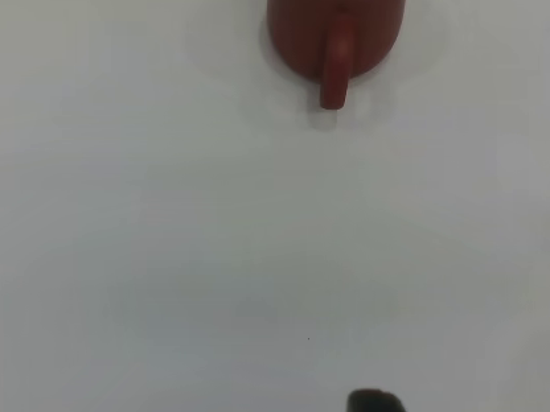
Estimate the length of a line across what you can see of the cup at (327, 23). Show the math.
Real size ≈ 8.9 cm
Endpoints: (267, 23), (401, 23)
Apparent size = 401 − 267 = 134 px
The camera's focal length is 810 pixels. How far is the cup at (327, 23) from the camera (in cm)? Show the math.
Distance = focal length × real size ÷ apparent size = 810 × 8.9 ÷ 134 = 53.8 cm
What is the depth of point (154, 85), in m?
0.574
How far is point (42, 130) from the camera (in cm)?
55.9
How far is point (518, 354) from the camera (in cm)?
48.0
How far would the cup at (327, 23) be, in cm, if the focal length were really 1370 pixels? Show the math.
Distance = focal length × real size ÷ apparent size = 1370 × 8.9 ÷ 134 = 91.0 cm
